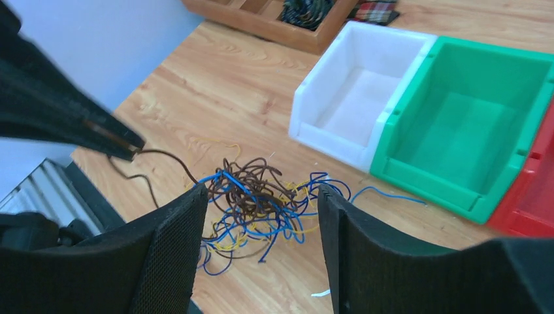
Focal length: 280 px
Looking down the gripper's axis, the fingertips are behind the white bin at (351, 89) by twenty-eight centimetres.
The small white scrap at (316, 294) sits thirty-one centimetres from the camera.
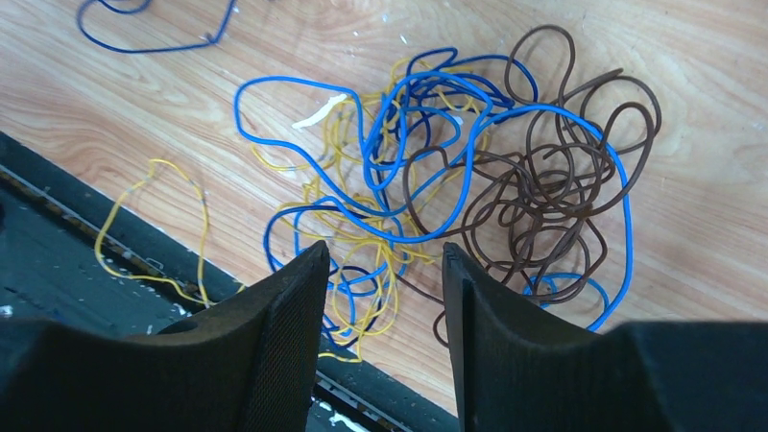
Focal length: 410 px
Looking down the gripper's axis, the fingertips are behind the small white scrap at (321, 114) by nine centimetres.
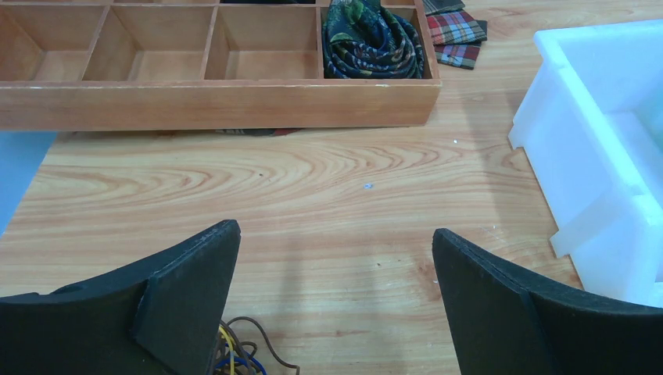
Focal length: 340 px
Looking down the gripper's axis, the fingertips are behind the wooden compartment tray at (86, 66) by fourteen centimetres.
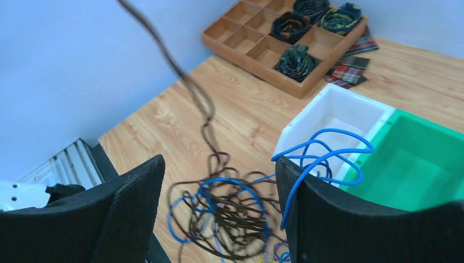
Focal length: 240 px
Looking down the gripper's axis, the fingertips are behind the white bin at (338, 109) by twenty-five centimetres.
